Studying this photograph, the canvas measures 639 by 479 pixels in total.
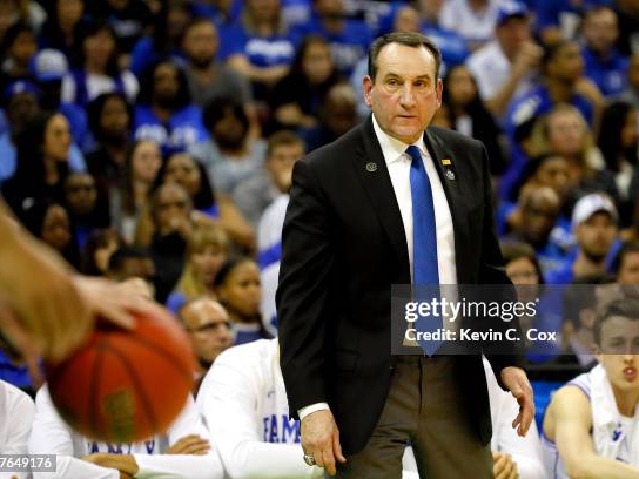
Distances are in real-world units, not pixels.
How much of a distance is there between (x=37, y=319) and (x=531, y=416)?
3388mm

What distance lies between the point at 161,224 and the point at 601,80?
8.37 metres

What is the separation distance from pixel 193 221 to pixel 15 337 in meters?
12.0

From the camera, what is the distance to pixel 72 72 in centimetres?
1957

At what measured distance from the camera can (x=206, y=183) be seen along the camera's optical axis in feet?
59.6

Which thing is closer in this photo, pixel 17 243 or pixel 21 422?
pixel 17 243

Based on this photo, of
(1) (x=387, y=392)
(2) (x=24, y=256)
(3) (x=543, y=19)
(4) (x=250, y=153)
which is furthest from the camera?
(3) (x=543, y=19)

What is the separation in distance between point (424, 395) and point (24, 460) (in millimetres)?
3023

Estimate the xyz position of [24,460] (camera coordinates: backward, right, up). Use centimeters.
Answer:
(-1038, -117, -88)

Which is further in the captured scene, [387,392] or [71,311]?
[387,392]

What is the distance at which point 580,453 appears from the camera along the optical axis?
11.0m

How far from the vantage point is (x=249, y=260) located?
14.9 metres

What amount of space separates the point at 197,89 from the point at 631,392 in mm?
9750

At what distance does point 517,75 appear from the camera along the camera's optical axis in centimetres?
2289

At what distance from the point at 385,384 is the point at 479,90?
15.3 m

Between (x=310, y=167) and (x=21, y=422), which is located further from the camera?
(x=21, y=422)

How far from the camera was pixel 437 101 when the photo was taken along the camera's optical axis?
8038 mm

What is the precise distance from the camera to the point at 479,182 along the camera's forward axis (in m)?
8.23

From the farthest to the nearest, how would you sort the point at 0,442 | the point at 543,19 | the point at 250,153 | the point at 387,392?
the point at 543,19 > the point at 250,153 > the point at 0,442 > the point at 387,392

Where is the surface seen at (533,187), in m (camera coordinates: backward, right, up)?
(-19.21, 1.58, 0.38)

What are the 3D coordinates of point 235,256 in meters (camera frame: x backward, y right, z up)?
(-15.43, -0.50, -0.10)

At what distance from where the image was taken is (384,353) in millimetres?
7687

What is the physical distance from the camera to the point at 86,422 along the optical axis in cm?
579
